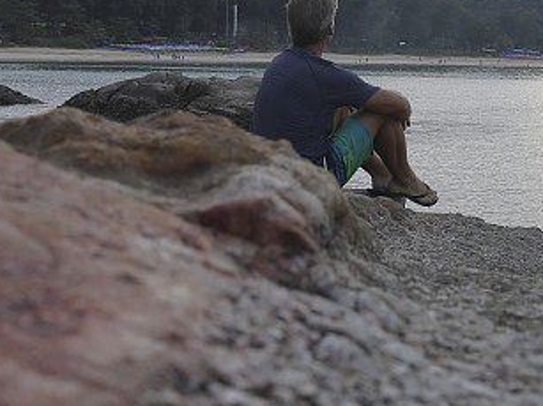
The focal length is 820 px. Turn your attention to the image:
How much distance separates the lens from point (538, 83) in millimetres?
55800

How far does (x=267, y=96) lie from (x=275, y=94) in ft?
0.23

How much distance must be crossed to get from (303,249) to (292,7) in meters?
2.84

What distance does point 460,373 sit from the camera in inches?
106

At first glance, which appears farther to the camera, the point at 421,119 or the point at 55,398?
the point at 421,119

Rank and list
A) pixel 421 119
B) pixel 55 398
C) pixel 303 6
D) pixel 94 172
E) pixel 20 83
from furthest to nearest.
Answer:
pixel 20 83, pixel 421 119, pixel 303 6, pixel 94 172, pixel 55 398

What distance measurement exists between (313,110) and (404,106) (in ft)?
2.08

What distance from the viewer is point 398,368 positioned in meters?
2.64

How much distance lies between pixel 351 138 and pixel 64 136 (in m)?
2.27

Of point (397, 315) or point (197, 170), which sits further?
point (197, 170)

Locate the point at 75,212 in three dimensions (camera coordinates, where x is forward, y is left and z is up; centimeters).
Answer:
(288, 62, -2)

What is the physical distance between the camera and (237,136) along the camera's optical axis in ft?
13.2

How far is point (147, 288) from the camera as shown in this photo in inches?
98.6

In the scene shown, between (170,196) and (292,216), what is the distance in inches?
22.1

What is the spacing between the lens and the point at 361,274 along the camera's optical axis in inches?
140

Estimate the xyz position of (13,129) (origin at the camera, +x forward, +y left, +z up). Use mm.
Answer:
(3997, 1129, 345)

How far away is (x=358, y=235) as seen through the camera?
405 cm

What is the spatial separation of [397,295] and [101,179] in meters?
1.30

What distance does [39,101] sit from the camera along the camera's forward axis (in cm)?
2587

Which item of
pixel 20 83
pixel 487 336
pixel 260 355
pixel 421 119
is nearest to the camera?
pixel 260 355

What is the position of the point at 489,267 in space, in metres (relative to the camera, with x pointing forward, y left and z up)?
(4.99, -1.33, -0.41)

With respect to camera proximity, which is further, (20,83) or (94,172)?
(20,83)

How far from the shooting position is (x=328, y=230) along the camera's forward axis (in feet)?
11.8
